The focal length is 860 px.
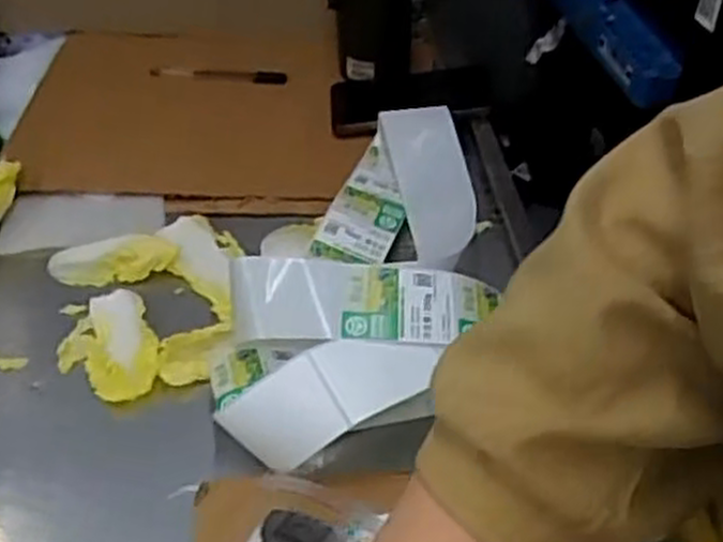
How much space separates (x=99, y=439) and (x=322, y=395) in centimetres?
18.3

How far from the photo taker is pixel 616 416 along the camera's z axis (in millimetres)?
292

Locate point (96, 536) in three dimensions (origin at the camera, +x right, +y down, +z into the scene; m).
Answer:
(-0.179, 0.180, 0.574)

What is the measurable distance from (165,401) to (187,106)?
14.70 inches

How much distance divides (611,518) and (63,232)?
602 millimetres

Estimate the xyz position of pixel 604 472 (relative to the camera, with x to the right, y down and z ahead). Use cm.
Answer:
(8.6, 7.2, 30.0)

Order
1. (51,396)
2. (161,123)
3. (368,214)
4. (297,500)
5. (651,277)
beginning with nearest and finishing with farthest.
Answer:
(651,277) → (297,500) → (51,396) → (368,214) → (161,123)

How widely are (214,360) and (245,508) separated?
12.8 centimetres

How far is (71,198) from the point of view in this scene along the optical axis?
0.784 m

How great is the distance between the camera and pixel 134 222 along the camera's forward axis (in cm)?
78.4

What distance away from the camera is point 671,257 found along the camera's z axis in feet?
0.980

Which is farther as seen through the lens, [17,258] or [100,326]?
[17,258]

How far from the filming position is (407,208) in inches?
29.45

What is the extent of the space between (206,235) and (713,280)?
1.791ft

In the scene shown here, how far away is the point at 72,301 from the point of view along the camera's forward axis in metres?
0.709

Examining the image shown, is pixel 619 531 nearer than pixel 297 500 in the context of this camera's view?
Yes

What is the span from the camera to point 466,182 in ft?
2.402

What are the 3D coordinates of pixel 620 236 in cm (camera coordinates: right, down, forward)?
(9.5, -1.2, 31.5)

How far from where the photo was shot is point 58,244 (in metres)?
0.767

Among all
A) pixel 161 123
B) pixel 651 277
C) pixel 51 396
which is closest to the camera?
pixel 651 277

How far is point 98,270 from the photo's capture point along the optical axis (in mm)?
729

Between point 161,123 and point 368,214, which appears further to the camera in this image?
point 161,123

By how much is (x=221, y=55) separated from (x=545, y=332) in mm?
702
